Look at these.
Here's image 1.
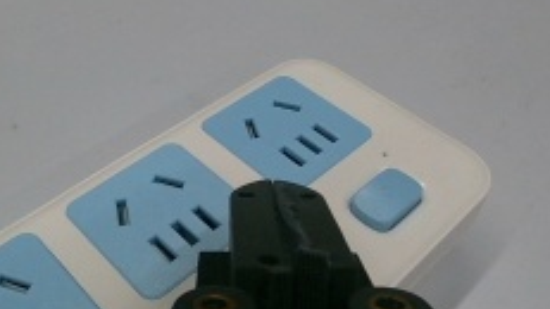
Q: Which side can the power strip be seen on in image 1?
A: left
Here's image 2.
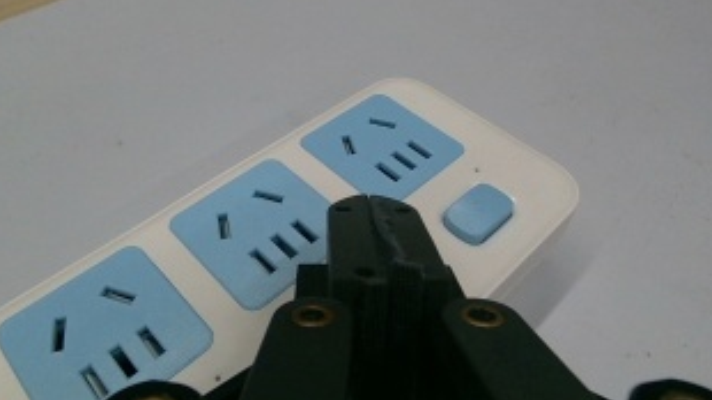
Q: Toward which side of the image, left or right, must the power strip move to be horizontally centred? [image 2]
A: right
